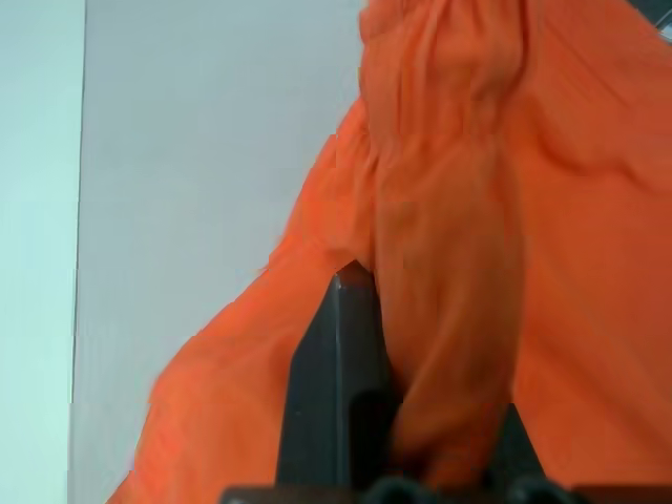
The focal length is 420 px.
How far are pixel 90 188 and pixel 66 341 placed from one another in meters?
0.12

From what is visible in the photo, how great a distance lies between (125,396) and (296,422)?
25.0 centimetres

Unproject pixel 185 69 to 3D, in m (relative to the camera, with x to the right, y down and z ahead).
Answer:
(-0.127, -0.156, 0.352)

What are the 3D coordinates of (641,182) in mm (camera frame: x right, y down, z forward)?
(124, -28, 164)

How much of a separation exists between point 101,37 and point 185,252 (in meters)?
0.27

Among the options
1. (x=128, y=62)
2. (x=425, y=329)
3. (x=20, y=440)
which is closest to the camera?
(x=425, y=329)

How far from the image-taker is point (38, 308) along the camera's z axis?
307mm

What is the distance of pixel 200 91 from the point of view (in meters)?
0.34

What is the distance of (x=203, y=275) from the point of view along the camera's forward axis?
27.9 centimetres

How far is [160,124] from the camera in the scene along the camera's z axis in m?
0.34

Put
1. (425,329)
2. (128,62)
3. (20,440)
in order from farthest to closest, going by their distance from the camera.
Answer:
1. (128,62)
2. (20,440)
3. (425,329)

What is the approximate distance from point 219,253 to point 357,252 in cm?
21.1

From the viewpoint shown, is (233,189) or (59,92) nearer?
(233,189)

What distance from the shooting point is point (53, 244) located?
1.066 ft

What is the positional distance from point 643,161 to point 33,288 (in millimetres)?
393

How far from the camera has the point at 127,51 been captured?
14.96 inches

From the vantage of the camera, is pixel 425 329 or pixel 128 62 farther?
pixel 128 62

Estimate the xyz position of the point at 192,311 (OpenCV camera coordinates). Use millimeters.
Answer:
(-93, 39, 272)

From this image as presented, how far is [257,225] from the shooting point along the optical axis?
28.0cm

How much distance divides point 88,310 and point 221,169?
139 millimetres

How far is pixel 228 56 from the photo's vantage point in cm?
34.4

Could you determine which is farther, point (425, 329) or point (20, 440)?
point (20, 440)

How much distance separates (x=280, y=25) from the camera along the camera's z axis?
0.34 meters
